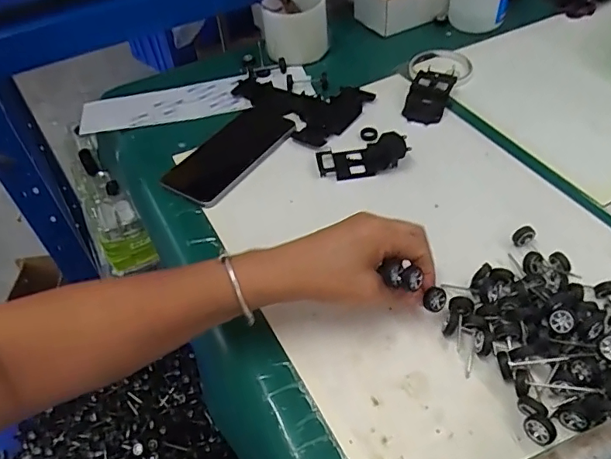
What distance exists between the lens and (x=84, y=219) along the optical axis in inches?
36.06

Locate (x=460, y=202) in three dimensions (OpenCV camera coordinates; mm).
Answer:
(150, -26, 490)

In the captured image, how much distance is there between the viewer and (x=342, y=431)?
35.6cm

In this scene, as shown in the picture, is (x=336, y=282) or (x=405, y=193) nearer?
(x=336, y=282)

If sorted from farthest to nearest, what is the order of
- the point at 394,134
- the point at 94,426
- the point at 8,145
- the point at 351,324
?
the point at 94,426, the point at 8,145, the point at 394,134, the point at 351,324

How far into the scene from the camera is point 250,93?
2.133 ft

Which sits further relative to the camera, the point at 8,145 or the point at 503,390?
the point at 8,145

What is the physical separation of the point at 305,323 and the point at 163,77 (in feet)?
1.450

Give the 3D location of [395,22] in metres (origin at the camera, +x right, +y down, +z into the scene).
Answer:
(0.129, -0.296, 0.727)

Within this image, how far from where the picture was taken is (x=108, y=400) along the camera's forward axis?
0.940m

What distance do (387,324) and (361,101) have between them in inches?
12.40

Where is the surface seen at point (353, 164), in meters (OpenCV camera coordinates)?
(0.051, -0.070, 0.547)

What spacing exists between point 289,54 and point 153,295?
1.417ft

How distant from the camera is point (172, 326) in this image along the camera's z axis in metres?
0.368

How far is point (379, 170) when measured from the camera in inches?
21.17

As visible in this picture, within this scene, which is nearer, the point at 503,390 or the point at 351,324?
the point at 503,390

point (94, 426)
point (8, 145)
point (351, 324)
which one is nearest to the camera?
point (351, 324)

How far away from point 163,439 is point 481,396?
0.650 metres

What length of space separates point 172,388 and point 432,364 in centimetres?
69.2

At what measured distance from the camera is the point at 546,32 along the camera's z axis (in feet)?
2.334

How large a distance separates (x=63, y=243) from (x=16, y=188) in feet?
0.418

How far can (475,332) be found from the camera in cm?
39.3

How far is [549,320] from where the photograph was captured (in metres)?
0.381
